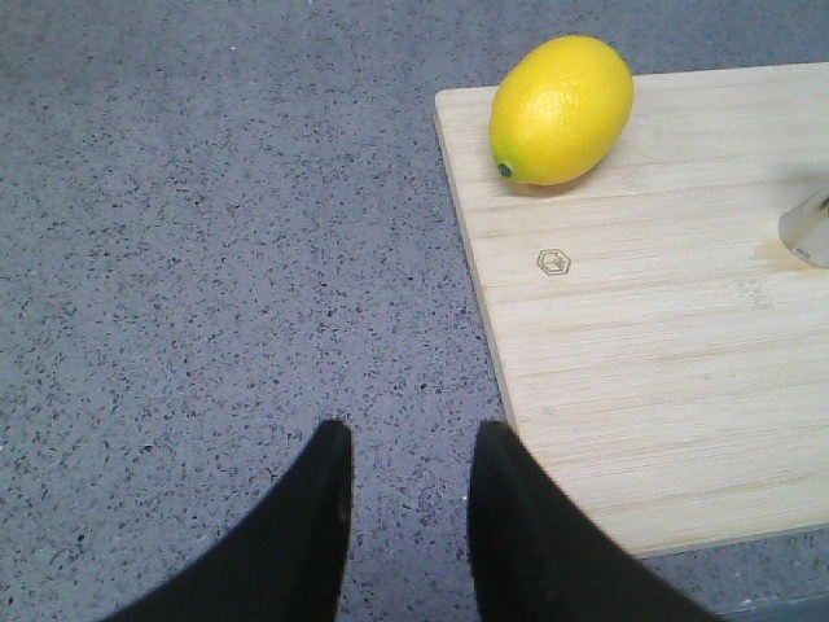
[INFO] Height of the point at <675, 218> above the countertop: 2 cm
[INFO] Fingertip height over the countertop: 17 cm
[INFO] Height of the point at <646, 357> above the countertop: 2 cm
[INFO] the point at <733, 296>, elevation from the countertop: 2 cm
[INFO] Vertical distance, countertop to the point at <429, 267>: 0 cm
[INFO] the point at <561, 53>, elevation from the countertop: 8 cm
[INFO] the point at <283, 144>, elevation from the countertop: 0 cm
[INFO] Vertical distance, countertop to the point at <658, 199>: 2 cm
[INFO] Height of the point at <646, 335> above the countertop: 2 cm
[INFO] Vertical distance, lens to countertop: 28 cm
